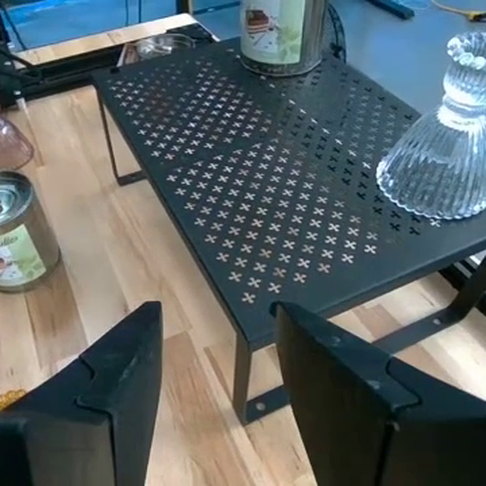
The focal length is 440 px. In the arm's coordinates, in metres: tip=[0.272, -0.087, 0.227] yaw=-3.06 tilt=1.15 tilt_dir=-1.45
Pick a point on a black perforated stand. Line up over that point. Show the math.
Black perforated stand: at (259, 149)
Spot straight below the gripper: below the image
Gap right in the image ≈ 0.035 m
Gap up in the image ≈ 0.213 m
Image right, in the arm's axes = (cos(yaw), sin(yaw)) = (cos(-3.06), sin(-3.06)) = (-0.997, -0.082)
Image up, in the arm's axes = (-sin(yaw), cos(yaw)) = (0.082, -0.997)
Move = gap right · image right + gap up · image up = 0.035 · (-0.997, -0.082) + 0.213 · (0.082, -0.997) = (-0.017, -0.215) m
New position = tip + move = (0.272, -0.087) + (-0.017, -0.215) = (0.255, -0.302) m
Distance to move = √((-0.017)² + (-0.215)²) = 0.216 m
Lined up already (within 0.02 m)? 0.216 ≥ 0.02, so no
